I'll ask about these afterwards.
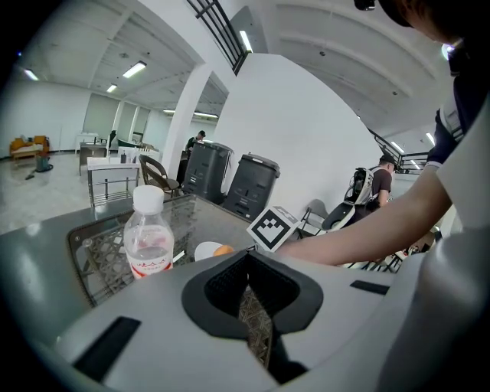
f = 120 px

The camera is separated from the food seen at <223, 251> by 0.25 m.
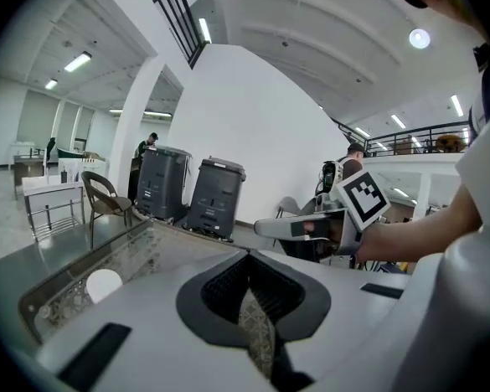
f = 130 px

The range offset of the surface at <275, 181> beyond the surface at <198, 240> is 1.59 m.
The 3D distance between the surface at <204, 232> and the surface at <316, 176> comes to 2.07 m.
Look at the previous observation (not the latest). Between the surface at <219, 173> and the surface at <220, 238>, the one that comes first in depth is the surface at <220, 238>.
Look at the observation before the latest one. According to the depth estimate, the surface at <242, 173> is 1.46 m from the camera.
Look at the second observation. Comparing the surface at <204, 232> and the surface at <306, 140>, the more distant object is the surface at <306, 140>.
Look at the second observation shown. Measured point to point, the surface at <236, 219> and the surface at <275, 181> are 0.94 m apart.
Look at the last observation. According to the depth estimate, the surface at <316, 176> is 2.12 m from the camera.
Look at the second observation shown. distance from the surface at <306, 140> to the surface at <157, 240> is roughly 2.40 m
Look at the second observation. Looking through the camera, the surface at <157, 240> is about 0.42 m away.
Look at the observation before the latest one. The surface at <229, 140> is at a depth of 2.14 m.
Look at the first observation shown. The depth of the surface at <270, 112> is 1.84 m.
